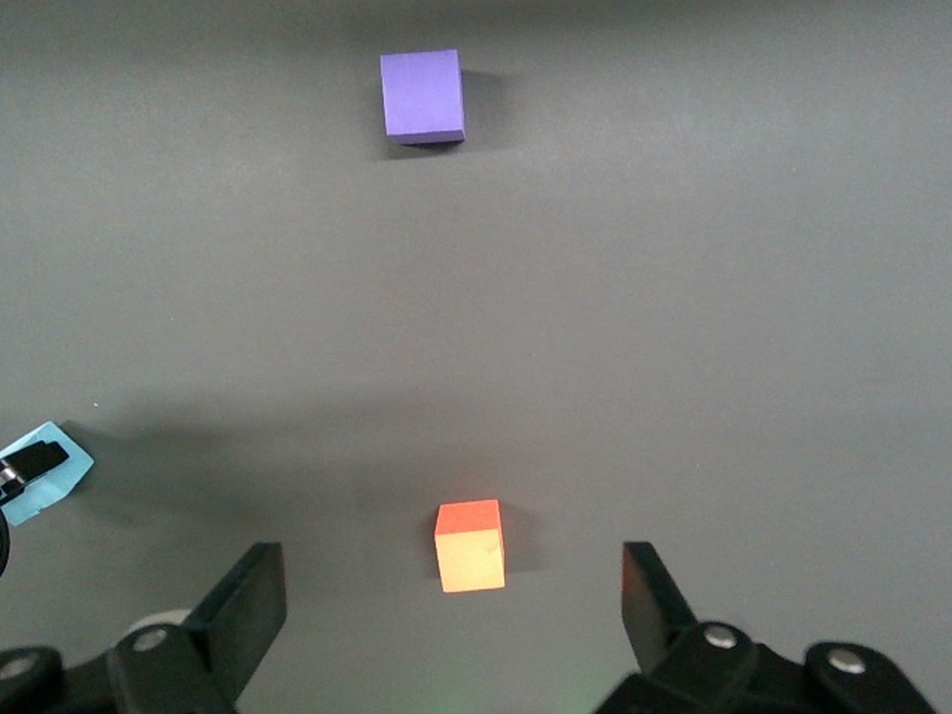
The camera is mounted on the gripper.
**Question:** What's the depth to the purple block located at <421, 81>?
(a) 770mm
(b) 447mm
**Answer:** (b) 447mm

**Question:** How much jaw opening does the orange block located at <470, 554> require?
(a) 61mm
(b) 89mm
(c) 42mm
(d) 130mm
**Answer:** (a) 61mm

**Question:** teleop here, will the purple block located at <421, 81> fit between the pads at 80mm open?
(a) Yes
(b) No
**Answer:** (a) Yes

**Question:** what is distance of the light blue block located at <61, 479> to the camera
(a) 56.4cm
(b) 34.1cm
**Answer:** (a) 56.4cm

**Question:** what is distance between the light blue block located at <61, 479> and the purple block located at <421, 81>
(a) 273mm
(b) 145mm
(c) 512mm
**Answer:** (c) 512mm

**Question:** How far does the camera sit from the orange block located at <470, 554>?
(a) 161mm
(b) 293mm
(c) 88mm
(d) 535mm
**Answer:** (d) 535mm

